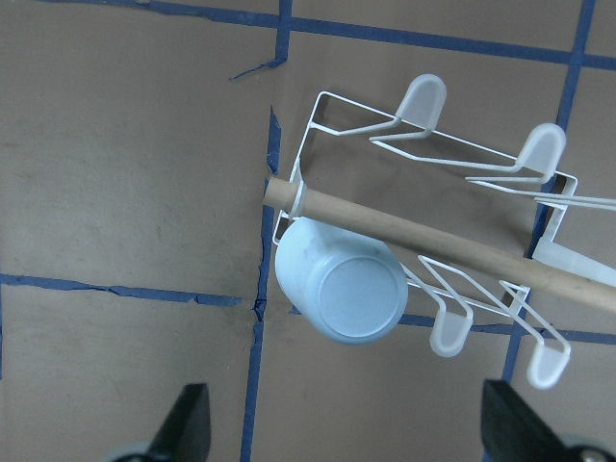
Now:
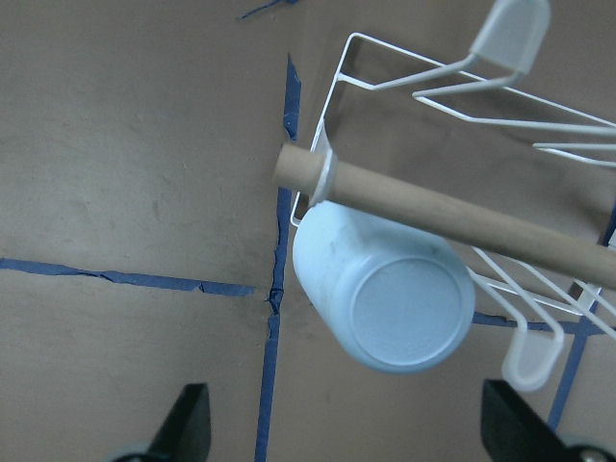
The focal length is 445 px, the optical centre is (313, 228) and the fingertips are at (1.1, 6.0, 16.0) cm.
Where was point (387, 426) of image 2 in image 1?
[356, 421]
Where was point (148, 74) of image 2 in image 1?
[156, 121]
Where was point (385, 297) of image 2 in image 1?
[343, 286]
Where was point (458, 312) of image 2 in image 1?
[395, 297]
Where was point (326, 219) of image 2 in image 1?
[301, 234]
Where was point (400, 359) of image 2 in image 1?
[355, 332]
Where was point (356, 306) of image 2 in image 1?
[322, 293]
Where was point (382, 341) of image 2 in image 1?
[341, 318]
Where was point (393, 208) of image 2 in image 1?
[344, 219]
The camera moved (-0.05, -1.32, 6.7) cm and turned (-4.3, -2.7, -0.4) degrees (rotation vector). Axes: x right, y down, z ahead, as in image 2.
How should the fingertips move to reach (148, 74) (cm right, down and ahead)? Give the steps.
In image 1: (156, 121)
Lens distortion: small
Without the rotation = (156, 121) rotated by (4.3, 2.7, 0.4) degrees = (177, 86)
Shift in x = 177 - 148 = 29 px
Pixels from centre = 177 - 313 = -136 px
Depth = (focal length × move right - pixels from centre × move ahead) / shift = (445 × (-0.05) - (-136) × 6.7) / 29 = (-22.25 - (-911.2)) / 29 = 888.95 / 29 = 30.7 cm
Right of the camera = (x - centre x) × depth / focal length = (148 - 313) × 30.7 / 445 = -11.4 cm
Down from the camera = (y - centre y) × depth / focal length = (74 - 228) × 30.7 / 445 = -10.6 cm
Offset = (right, down, depth) - fingertips = (-11.4, -10.6, 30.7) - (1.1, 6.0, 16.0) = (-12.5, -16.6, 14.7) cm
Between the fingers? no
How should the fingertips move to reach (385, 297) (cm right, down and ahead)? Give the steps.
In image 1: (343, 286)
Lens distortion: small
Without the rotation = (343, 286) rotated by (4.3, 2.7, 0.4) degrees = (364, 253)
Shift in y = 253 - 297 = -44 px
Pixels from centre = 253 - 228 = 25 px
Depth = (focal length × move down - pixels from centre × move ahead) / shift = (445 × (-1.32) - 25 × 6.7) / (-44) = (-587.4 - 167.5) / (-44) = -754.9 / (-44) = 17.2 cm
Right of the camera = (x - centre x) × depth / focal length = (385 - 313) × 17.2 / 445 = 2.8 cm
Down from the camera = (y - centre y) × depth / focal length = (297 - 228) × 17.2 / 445 = 2.7 cm
Offset = (right, down, depth) - fingertips = (2.8, 2.7, 17.2) - (1.1, 6.0, 16.0) = (1.7, -3.3, 1.2) cm
Between the fingers? no
